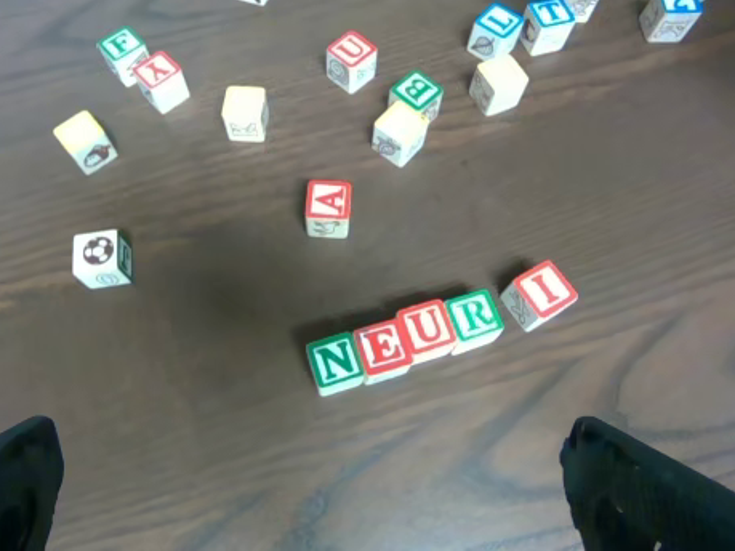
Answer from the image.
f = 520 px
How do I reposition the tool tip sideways and up or down so it's aimed at the white cube at pixel x=492, y=40 in inches? Roughly is fine. Positive means left and down.
[-6, -2]

I need to line up with the block at pixel x=538, y=293. How far sideways in inches? Roughly is fine. Positive means left.
-6

How far forward until the jaws are level with the block at pixel x=538, y=293 in inches? Roughly is fine.
8

